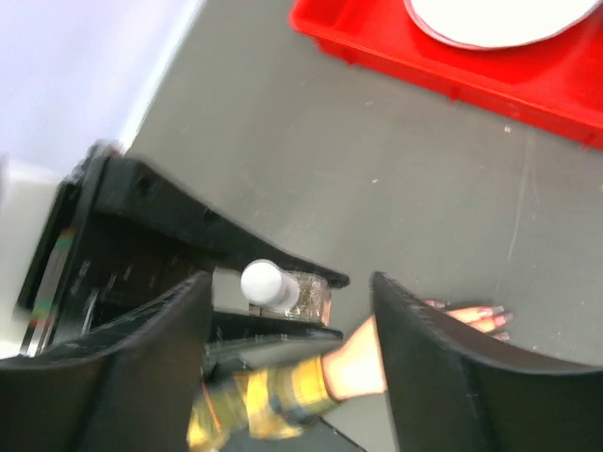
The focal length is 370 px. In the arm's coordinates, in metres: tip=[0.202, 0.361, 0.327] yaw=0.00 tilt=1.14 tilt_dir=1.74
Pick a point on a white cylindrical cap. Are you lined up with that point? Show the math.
White cylindrical cap: at (267, 286)
Spot straight below the gripper: (292, 279)
Error right in the picture ~ -0.003 m
Error up in the picture ~ -0.004 m
Picture right, in the arm's axes = (cos(yaw), sin(yaw)) = (cos(0.00), sin(0.00)) = (1.000, 0.000)
Picture up, in the arm's axes = (-sin(yaw), cos(yaw)) = (0.000, 1.000)
Move = error right * picture right + error up * picture up = -0.003 * (1.000, 0.000) + (-0.004) * (0.000, 1.000) = (-0.003, -0.004) m
Target = tip + move = (0.202, 0.361) + (-0.003, -0.004) = (0.199, 0.357) m
Length of the move = sqrt((-0.003)**2 + (-0.004)**2) = 0.005 m
Lined up (within 0.02 m)? 0.005 < 0.02, so yes
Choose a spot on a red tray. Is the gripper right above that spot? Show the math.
Red tray: at (545, 85)
Spot straight below the gripper: (292, 279)
Error right in the picture ~ 0.192 m
Error up in the picture ~ 0.243 m
Picture right, in the arm's axes = (cos(yaw), sin(yaw)) = (cos(0.00), sin(0.00)) = (1.000, 0.000)
Picture up, in the arm's axes = (-sin(yaw), cos(yaw)) = (0.000, 1.000)
Move = error right * picture right + error up * picture up = 0.192 * (1.000, 0.000) + 0.243 * (0.000, 1.000) = (0.192, 0.243) m
Target = tip + move = (0.202, 0.361) + (0.192, 0.243) = (0.394, 0.604) m
Length of the move = sqrt(0.192**2 + 0.243**2) = 0.310 m
Lined up (within 0.02 m)? 0.310 >= 0.02, so no
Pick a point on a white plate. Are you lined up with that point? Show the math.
White plate: at (467, 24)
Spot straight below the gripper: (292, 279)
Error right in the picture ~ 0.115 m
Error up in the picture ~ 0.317 m
Picture right, in the arm's axes = (cos(yaw), sin(yaw)) = (cos(0.00), sin(0.00)) = (1.000, 0.000)
Picture up, in the arm's axes = (-sin(yaw), cos(yaw)) = (0.000, 1.000)
Move = error right * picture right + error up * picture up = 0.115 * (1.000, 0.000) + 0.317 * (0.000, 1.000) = (0.115, 0.317) m
Target = tip + move = (0.202, 0.361) + (0.115, 0.317) = (0.317, 0.678) m
Length of the move = sqrt(0.115**2 + 0.317**2) = 0.337 m
Lined up (within 0.02 m)? 0.337 >= 0.02, so no
